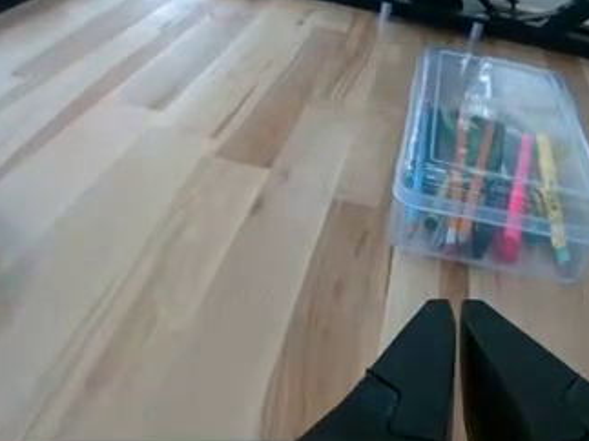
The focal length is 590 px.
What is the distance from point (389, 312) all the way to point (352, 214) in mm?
84

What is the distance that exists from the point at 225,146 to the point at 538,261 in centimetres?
22.0

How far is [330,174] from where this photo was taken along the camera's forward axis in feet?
1.305

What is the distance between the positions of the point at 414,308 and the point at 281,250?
0.263 feet

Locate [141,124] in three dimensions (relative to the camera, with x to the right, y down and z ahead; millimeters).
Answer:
(-101, -65, 428)

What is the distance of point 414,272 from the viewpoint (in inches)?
12.67

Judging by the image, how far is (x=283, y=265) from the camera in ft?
1.057

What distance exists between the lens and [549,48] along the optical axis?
655mm

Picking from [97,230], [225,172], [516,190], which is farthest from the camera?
[225,172]

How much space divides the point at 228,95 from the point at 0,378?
0.277 m

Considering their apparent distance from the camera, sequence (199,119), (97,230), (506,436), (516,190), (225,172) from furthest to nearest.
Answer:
(199,119) > (225,172) > (97,230) > (516,190) > (506,436)

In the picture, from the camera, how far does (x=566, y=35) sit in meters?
0.647

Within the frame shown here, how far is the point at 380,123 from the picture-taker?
0.463m

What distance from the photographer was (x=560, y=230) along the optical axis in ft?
0.968

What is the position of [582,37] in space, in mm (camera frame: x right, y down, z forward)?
(337, -217, 647)

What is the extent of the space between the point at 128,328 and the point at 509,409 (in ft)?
0.783

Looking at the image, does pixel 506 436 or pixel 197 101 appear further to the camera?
pixel 197 101

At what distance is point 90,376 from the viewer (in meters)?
0.261

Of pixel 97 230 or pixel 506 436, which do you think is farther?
pixel 97 230

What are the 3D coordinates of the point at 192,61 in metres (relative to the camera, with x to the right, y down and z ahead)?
(-0.082, -0.133, 0.519)

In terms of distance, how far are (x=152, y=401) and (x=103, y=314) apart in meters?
0.055

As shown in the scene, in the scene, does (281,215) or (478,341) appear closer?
(478,341)

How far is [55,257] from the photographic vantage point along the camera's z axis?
0.317m
